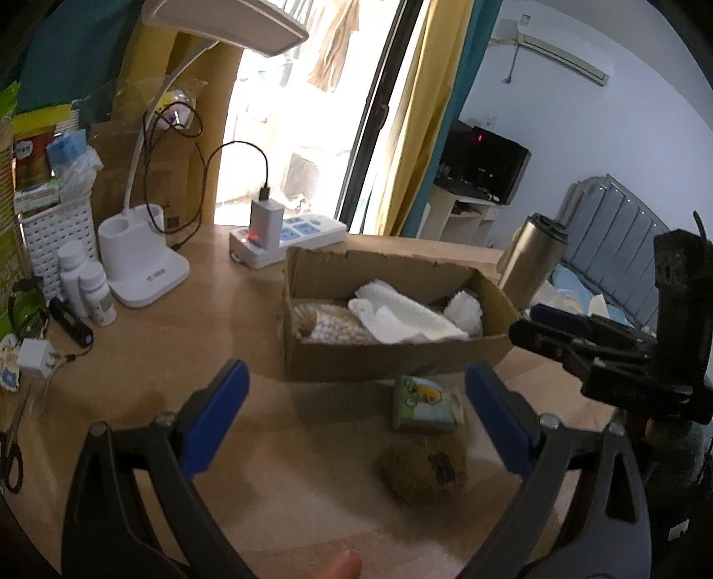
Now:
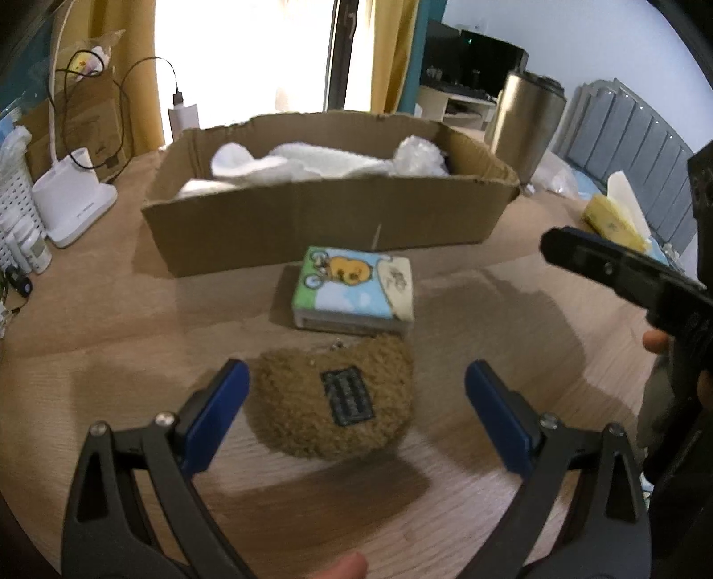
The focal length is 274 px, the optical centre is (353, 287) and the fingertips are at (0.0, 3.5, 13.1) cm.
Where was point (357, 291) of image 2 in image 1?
[436, 408]
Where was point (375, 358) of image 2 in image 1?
[451, 447]
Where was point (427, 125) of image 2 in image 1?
[466, 271]
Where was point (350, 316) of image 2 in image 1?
[432, 423]
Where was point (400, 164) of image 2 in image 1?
[454, 314]
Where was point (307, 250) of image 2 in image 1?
[401, 378]
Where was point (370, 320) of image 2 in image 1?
[441, 425]
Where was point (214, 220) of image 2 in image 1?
[351, 358]
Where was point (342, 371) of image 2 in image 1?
[437, 455]
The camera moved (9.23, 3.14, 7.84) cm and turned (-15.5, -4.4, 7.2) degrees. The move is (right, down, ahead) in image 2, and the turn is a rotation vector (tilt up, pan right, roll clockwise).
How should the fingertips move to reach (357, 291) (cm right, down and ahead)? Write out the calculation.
In image 1: (436, 408)
Lens distortion: too large to triangulate
Depth: about 14.2 cm
Right of the camera = (x - centre x) * depth / focal length = (357 - 353) * 14.2 / 274 = 0.2 cm
Down from the camera = (y - centre y) * depth / focal length = (291 - 287) * 14.2 / 274 = 0.2 cm
From the fingertips = (right, down, depth) - fingertips = (0.2, 0.2, 14.2) - (0.0, 3.5, 13.1) = (0.2, -3.3, 1.1) cm
Would closing now pinch that exact spot? no
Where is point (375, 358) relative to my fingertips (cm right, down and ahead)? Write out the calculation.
In image 1: (451, 447)
Lens distortion: too large to triangulate
Depth: about 11.6 cm
Right of the camera = (x - centre x) * depth / focal length = (375 - 353) * 11.6 / 274 = 0.9 cm
Down from the camera = (y - centre y) * depth / focal length = (358 - 287) * 11.6 / 274 = 3.0 cm
From the fingertips = (right, down, depth) - fingertips = (0.9, 3.0, 11.6) - (0.0, 3.5, 13.1) = (0.9, -0.5, -1.5) cm
Would closing now pinch that exact spot? yes
